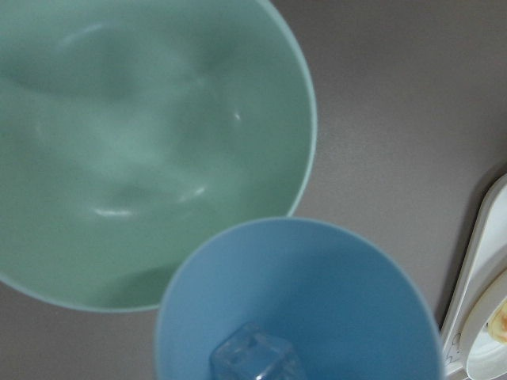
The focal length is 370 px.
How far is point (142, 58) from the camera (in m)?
0.176
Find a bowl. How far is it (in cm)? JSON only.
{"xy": [120, 158], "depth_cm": 19.1}
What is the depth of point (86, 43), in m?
0.165
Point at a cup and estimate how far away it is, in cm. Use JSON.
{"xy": [317, 286], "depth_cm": 14.8}
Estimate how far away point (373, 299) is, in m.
0.142
